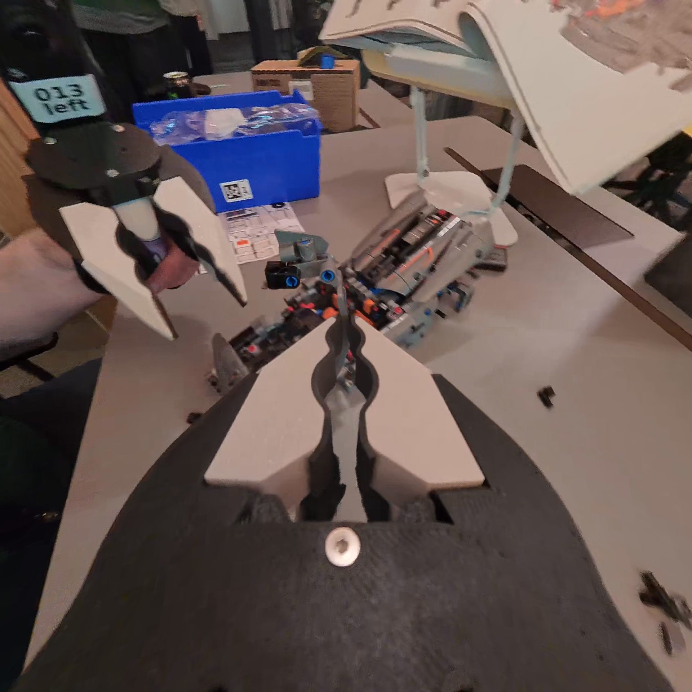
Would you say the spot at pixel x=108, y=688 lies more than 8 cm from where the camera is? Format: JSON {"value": false}
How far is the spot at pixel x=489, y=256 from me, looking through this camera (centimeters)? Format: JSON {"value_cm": 37.3}
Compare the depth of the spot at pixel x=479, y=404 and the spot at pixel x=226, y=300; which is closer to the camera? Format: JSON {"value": "spot at pixel x=479, y=404"}
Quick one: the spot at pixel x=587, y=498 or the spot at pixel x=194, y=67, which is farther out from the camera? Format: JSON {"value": "spot at pixel x=194, y=67"}
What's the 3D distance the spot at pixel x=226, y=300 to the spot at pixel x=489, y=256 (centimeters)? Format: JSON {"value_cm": 33.7}
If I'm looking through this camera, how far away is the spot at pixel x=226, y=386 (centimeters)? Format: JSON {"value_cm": 24.7}
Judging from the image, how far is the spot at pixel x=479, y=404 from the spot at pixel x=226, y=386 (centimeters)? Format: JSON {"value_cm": 22.5}
